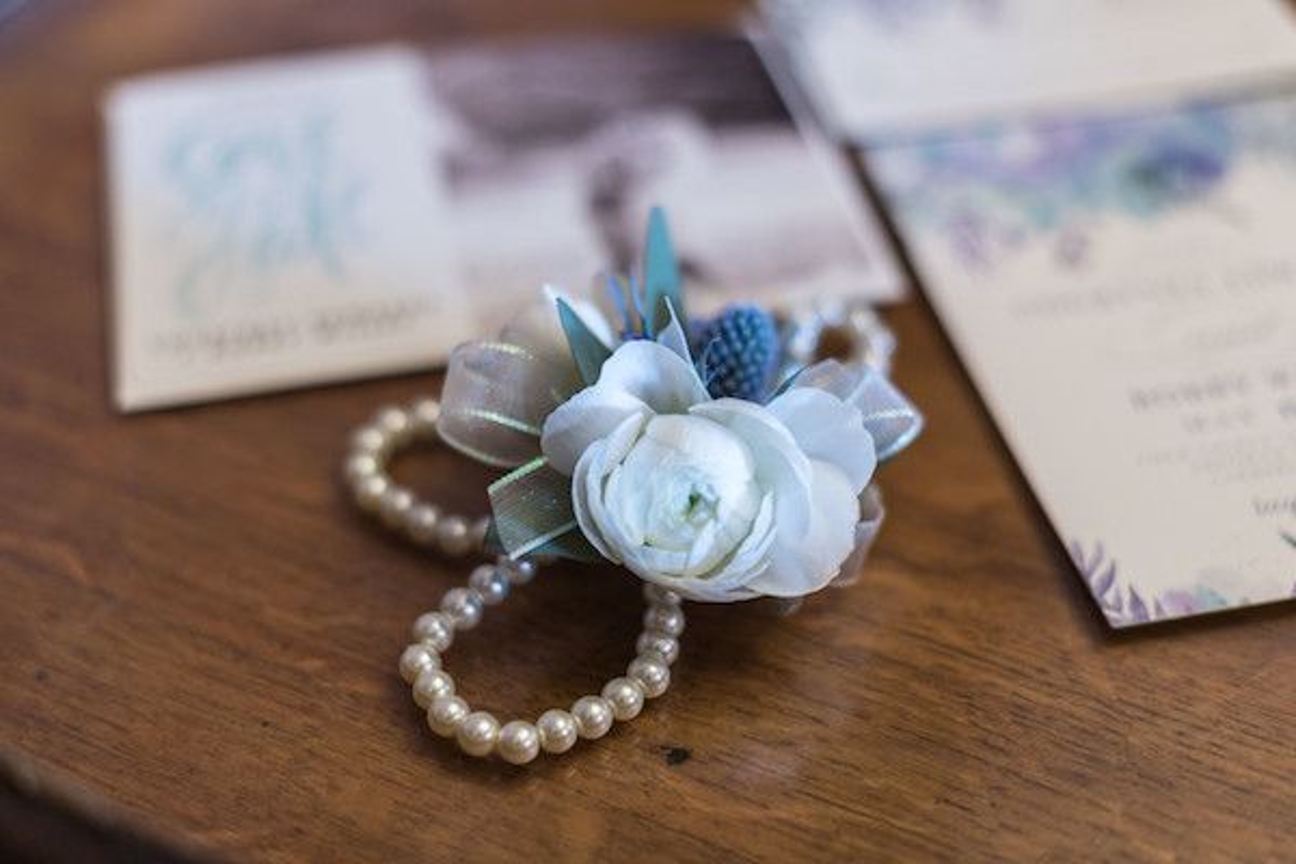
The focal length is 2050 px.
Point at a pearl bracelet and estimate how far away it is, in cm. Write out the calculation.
Position in the image: (487, 595)
Edges: (353, 439), (599, 737)
Span in the image = sqrt((599 - 353)**2 + (737 - 439)**2) = 386 px
True span ~ 7.5 cm
Depth = focal length * true span / span in the image = 2050 * 7.5 / 386 = 39.8 cm
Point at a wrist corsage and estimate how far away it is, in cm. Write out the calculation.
Position in the image: (646, 467)
Edges: (417, 623), (888, 355)
Span in the image = sqrt((888 - 417)**2 + (623 - 355)**2) = 542 px
True span ~ 10.1 cm
Depth = focal length * true span / span in the image = 2050 * 10.1 / 542 = 38.2 cm
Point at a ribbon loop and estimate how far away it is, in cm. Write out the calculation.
Position in the image: (497, 402)
Edges: (480, 461), (513, 346)
Span in the image = sqrt((513 - 480)**2 + (461 - 346)**2) = 120 px
True span ~ 2.3 cm
Depth = focal length * true span / span in the image = 2050 * 2.3 / 120 = 39.3 cm
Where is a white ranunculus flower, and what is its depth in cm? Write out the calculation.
Position in the image: (711, 480)
Edges: (547, 428), (858, 519)
Span in the image = sqrt((858 - 547)**2 + (519 - 428)**2) = 324 px
True span ~ 5.9 cm
Depth = focal length * true span / span in the image = 2050 * 5.9 / 324 = 37.3 cm
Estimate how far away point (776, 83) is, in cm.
53.4
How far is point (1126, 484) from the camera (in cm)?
42.2
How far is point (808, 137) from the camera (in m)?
0.52
